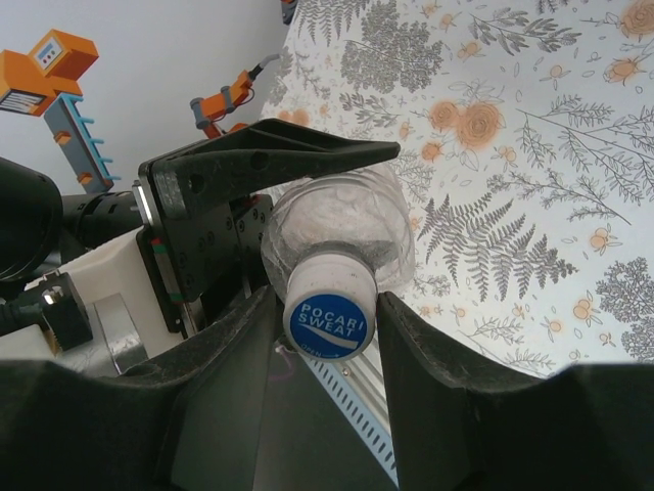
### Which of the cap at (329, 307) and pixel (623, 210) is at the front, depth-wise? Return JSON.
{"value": "cap at (329, 307)"}

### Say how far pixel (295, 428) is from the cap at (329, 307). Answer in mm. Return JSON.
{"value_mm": 547}

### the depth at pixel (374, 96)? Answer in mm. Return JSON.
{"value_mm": 491}

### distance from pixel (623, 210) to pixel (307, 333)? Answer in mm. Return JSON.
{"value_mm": 303}

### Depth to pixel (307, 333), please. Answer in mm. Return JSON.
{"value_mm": 128}

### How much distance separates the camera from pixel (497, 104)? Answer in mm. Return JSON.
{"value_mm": 381}

